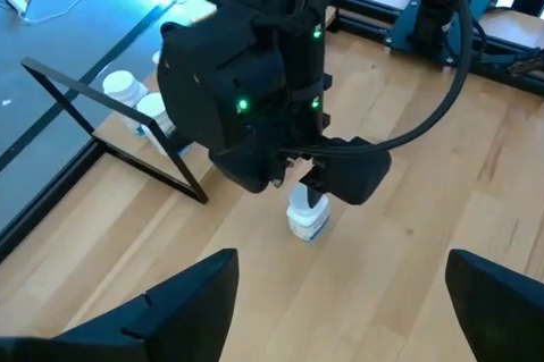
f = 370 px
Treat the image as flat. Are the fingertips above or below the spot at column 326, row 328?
Above.
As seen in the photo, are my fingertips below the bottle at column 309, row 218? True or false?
True.
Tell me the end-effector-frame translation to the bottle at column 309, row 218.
Left: 0.9 cm, down: 10.4 cm and forward: 30.7 cm.
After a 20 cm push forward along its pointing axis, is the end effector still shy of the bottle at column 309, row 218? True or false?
True.
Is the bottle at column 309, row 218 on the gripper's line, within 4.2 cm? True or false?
False.
